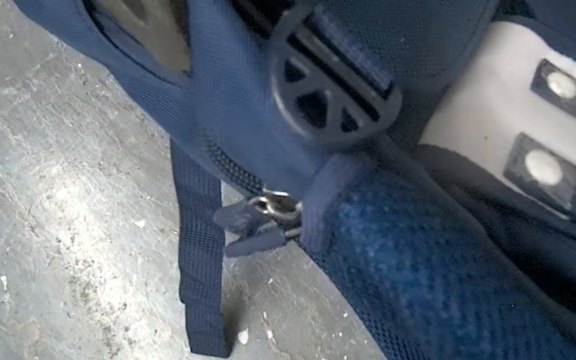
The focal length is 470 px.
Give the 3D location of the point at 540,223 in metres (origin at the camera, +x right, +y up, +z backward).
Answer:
(0.089, -0.014, -0.155)

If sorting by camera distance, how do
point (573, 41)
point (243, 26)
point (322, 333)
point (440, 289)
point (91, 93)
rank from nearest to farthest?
point (440, 289), point (243, 26), point (573, 41), point (322, 333), point (91, 93)

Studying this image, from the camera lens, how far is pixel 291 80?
0.106 metres

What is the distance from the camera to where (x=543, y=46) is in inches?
8.44

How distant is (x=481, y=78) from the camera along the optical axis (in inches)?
7.65

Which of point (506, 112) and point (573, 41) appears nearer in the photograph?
point (506, 112)

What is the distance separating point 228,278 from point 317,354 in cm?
7.5

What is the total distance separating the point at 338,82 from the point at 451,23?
0.357 ft

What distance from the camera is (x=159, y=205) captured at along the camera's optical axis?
0.334 meters

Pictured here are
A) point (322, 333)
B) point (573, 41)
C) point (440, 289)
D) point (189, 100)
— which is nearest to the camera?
point (440, 289)

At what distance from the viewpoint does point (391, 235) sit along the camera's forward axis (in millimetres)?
96

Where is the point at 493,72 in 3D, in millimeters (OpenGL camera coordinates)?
(92, 45, -198)

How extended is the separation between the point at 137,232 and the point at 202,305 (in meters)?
0.067

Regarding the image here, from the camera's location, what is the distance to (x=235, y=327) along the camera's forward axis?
0.317m

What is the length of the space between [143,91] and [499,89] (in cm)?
14.2

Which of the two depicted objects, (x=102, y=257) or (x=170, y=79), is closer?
(x=170, y=79)

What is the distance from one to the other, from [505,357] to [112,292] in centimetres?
28.8

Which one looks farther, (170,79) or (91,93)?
(91,93)

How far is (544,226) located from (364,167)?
3.60 inches

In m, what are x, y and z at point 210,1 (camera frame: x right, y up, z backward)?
(-0.018, 0.040, -0.116)

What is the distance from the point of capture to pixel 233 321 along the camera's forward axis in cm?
31.8

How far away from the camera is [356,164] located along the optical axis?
103mm

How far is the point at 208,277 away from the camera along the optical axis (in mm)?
300
